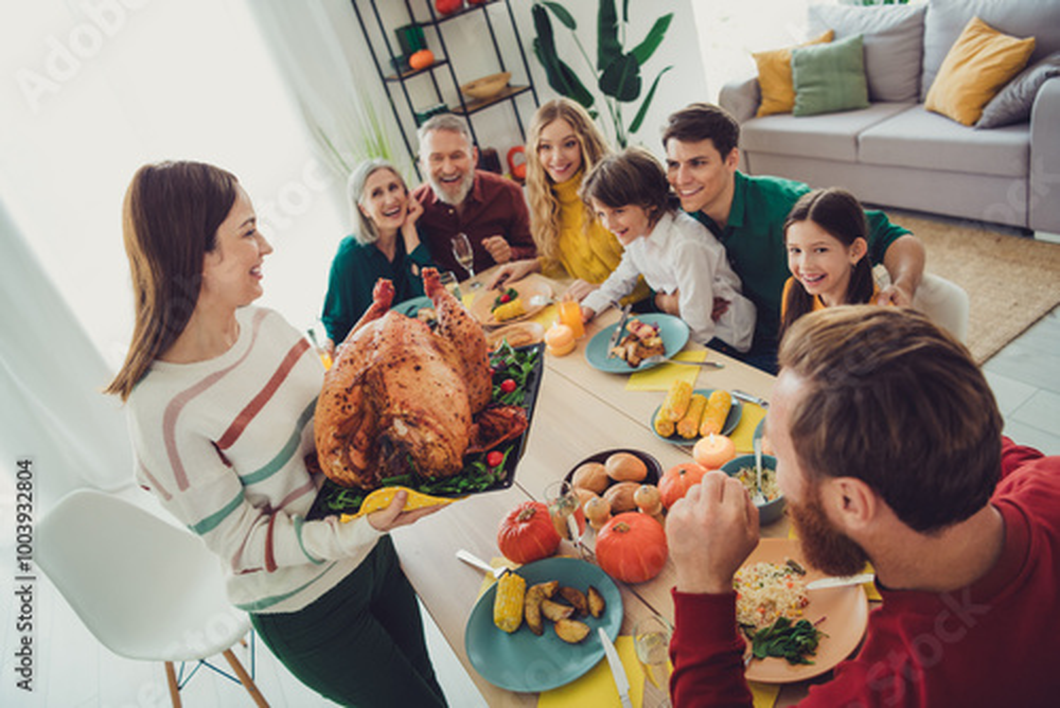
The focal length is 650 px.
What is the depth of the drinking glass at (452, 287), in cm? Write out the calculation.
Opposite edges: (444, 271), (459, 300)
Actual size across the line of sight ≈ 11.7 cm
Size in pixels = √((459 − 444)² + (300 − 271)²) = 33 px
Distance from the camera = focal length × actual size / size in pixels = 650 × 11.7 / 33 = 230.5 cm
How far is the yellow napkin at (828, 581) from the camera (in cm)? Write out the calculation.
Opposite edges: (788, 528), (880, 602)
Actual size across the line of sight ≈ 19.6 cm
Size in pixels = √((880 − 788)² + (602 − 528)²) = 118 px
Distance from the camera = focal length × actual size / size in pixels = 650 × 19.6 / 118 = 108.0 cm
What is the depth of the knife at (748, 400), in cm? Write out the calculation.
Opposite edges: (729, 392), (768, 405)
Actual size across the line of sight ≈ 10.3 cm
Size in pixels = √((768 − 729)² + (405 − 392)²) = 41 px
Distance from the camera = focal length × actual size / size in pixels = 650 × 10.3 / 41 = 163.3 cm
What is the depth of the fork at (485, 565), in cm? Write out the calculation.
Opposite edges: (455, 553), (505, 574)
Actual size across the line of sight ≈ 11.8 cm
Size in pixels = √((505 − 455)² + (574 − 553)²) = 54 px
Distance from the camera = focal length × actual size / size in pixels = 650 × 11.8 / 54 = 142.0 cm
